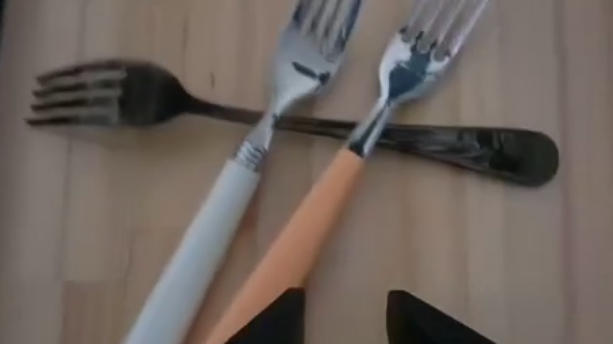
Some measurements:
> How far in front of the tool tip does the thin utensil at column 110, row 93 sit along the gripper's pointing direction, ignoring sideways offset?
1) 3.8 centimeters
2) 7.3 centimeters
2)
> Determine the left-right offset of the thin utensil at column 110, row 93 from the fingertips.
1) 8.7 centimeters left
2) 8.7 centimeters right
1)
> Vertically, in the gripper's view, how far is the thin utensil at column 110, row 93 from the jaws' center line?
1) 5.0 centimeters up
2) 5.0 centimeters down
1)
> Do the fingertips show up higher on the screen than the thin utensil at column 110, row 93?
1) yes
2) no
2)
